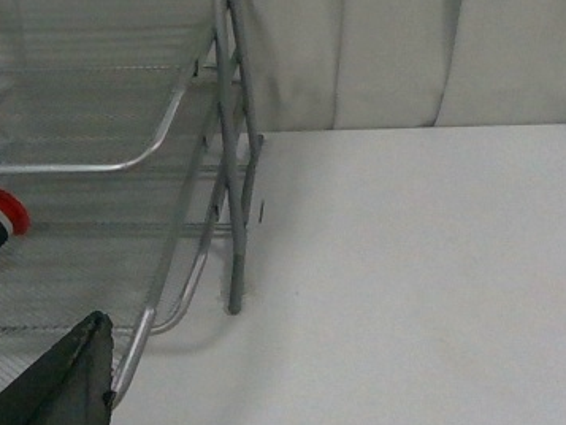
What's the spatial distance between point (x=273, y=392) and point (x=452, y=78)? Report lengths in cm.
roughly 39.8 cm

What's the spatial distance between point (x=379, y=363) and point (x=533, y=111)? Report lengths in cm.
roughly 39.5 cm

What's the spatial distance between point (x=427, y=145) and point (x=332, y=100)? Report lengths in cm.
roughly 11.3 cm

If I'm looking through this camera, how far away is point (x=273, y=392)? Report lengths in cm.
roughly 41.8 cm

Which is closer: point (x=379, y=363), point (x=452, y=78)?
point (x=379, y=363)

